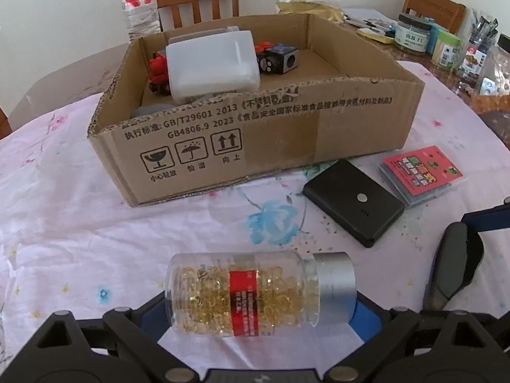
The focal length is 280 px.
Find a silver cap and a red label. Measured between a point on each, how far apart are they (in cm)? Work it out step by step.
Silver cap: at (336, 273), depth: about 12.4 cm
Red label: at (242, 282), depth: about 12.0 cm
Difference across the image: about 4.3 cm
Depth difference = 12.4 - 12.0 = 0.4 cm
Distance = sqrt(difference across the image^2 + depth difference^2) = sqrt(4.3^2 + 0.4^2) = 4.3 cm
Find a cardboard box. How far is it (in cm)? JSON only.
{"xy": [348, 101], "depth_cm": 17.2}
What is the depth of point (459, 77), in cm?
37.6
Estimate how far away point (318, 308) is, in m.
0.12
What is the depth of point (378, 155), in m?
0.23
